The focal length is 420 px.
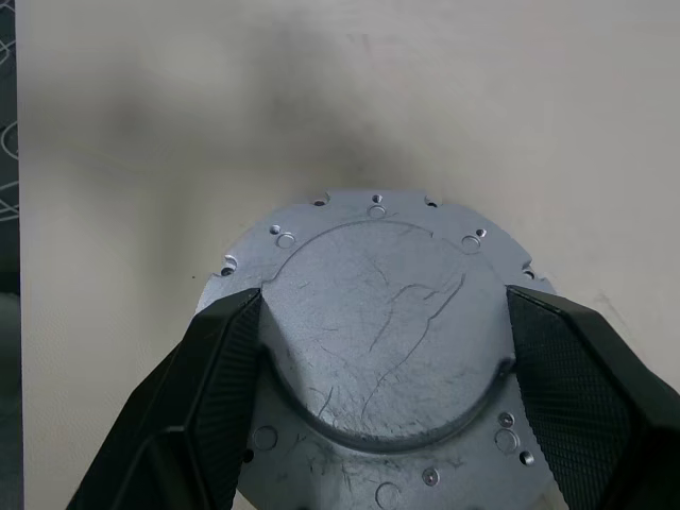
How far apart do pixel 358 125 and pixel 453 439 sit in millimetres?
130

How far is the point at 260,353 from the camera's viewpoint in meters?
0.091

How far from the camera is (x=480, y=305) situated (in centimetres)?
9.6

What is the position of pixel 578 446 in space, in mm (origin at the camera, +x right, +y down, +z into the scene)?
(40, 31, 68)

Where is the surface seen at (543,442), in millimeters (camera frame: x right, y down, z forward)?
(39, 35, 79)

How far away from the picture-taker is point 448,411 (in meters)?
0.083

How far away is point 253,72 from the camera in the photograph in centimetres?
18.7

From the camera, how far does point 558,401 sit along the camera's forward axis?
0.074 metres

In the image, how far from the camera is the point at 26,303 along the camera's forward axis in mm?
131

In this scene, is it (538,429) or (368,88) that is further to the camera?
(368,88)

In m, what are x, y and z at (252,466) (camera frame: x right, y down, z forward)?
(-0.016, 0.041, 0.081)

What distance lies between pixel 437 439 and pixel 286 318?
4.0 centimetres

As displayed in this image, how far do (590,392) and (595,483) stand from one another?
0.044ft

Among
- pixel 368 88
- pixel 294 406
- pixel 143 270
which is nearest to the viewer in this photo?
pixel 294 406

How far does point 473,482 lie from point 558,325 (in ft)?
0.110

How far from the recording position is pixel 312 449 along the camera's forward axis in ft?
0.268

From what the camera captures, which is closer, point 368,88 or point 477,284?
point 477,284

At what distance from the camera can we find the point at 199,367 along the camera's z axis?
66 mm

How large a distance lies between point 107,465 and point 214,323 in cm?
2.8

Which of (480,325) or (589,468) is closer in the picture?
(589,468)

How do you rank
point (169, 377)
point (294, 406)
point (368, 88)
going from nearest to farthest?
1. point (169, 377)
2. point (294, 406)
3. point (368, 88)

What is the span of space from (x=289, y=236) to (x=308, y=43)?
131 millimetres

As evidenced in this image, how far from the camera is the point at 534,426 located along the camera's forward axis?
8.2 centimetres
